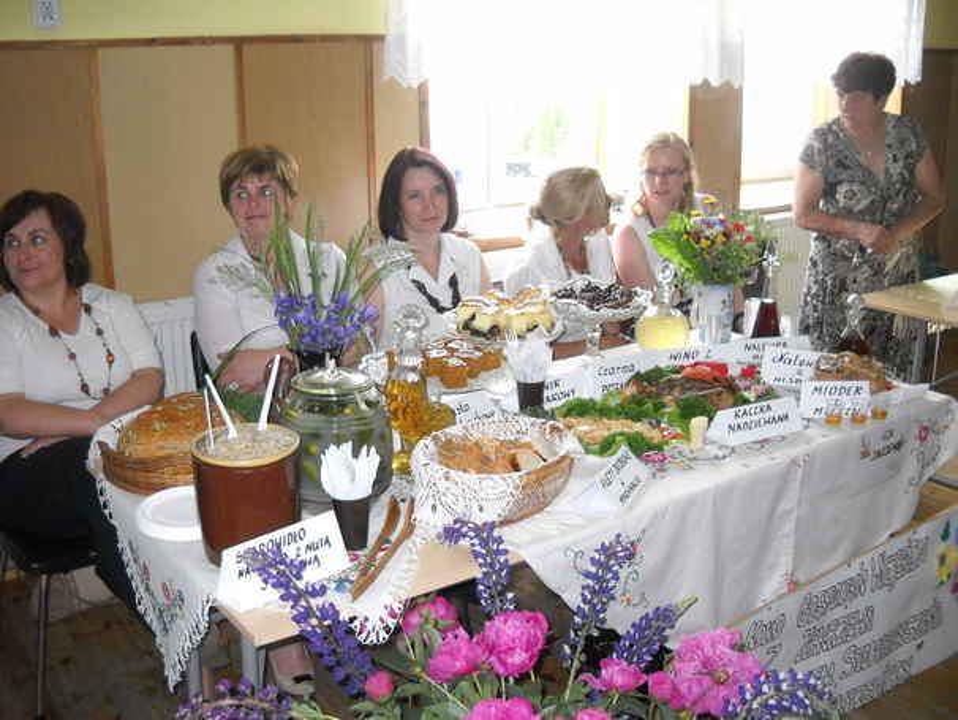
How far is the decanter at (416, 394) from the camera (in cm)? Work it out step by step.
Edge pixels: (416, 307), (399, 475)
Physical span ≈ 34.8 cm
Apparent span = √((416 − 399)² + (475 − 307)²) = 169 px
Focal length ≈ 1050 px
Depth = focal length × physical span / apparent span = 1050 × 34.8 / 169 = 216.2 cm
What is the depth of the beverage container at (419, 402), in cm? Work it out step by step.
Edge pixels: (414, 307), (400, 474)
Physical span ≈ 34.7 cm
Apparent span = √((414 − 400)² + (474 − 307)²) = 168 px
Depth = focal length × physical span / apparent span = 1050 × 34.7 / 168 = 216.9 cm
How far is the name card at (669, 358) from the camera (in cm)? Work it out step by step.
Edge pixels: (637, 362), (710, 357)
Physical span ≈ 19.7 cm
Apparent span = √((710 − 637)² + (362 − 357)²) = 73 px
Depth = focal length × physical span / apparent span = 1050 × 19.7 / 73 = 283.4 cm
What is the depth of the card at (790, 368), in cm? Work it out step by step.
Edge pixels: (760, 367), (816, 367)
Physical span ≈ 14.4 cm
Apparent span = 816 − 760 = 56 px
Depth = focal length × physical span / apparent span = 1050 × 14.4 / 56 = 270.0 cm
